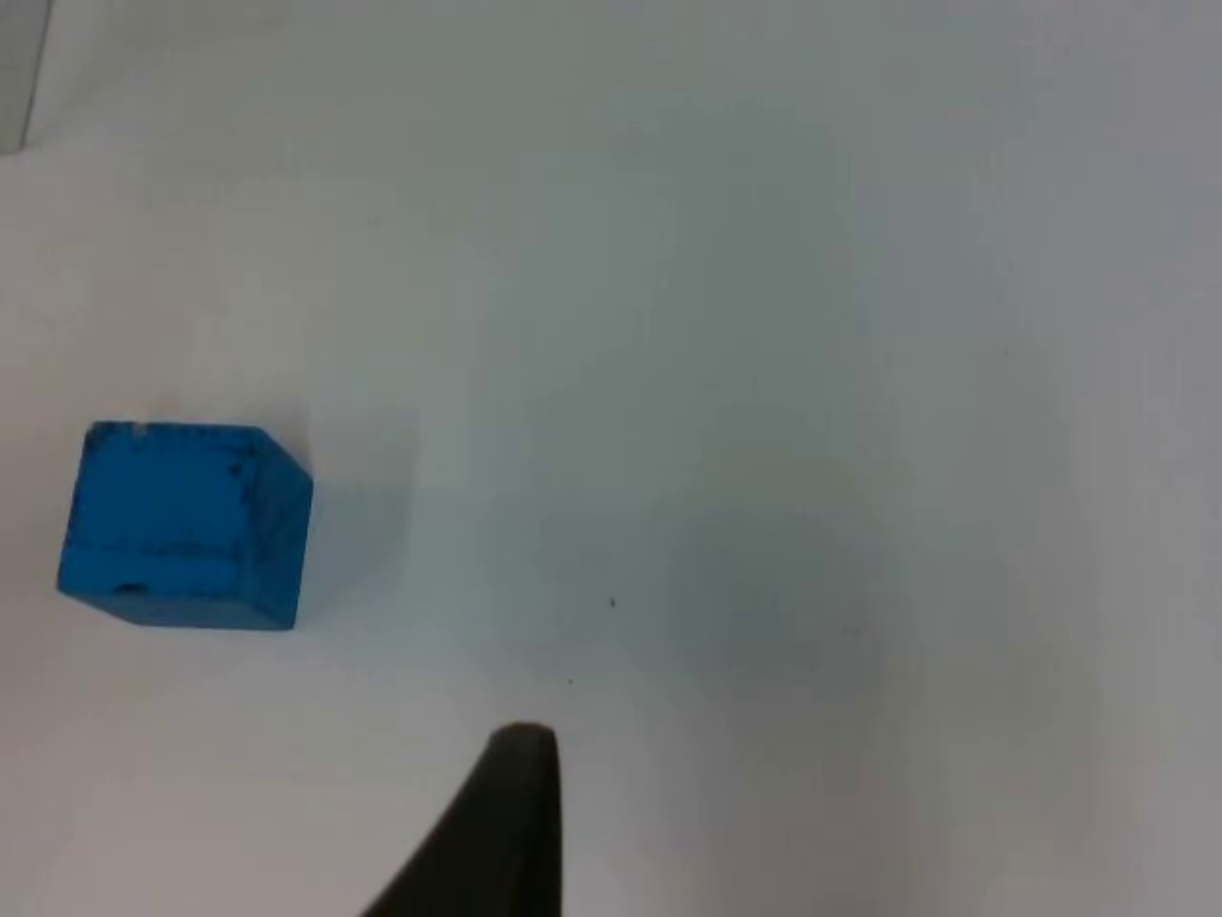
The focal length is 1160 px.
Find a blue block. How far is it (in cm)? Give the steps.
Pixel: (188, 520)
Endpoints: (71, 509), (306, 540)
Span in pixels = sqrt((306 - 71)**2 + (540 - 509)**2) = 237 px
Physical span ~ 6.7 cm
Distance = focal length * physical span / span in pixels = 1160 * 6.7 / 237 = 32.8 cm
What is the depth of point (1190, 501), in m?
0.362
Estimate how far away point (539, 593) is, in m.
0.361
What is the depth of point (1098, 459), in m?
0.367
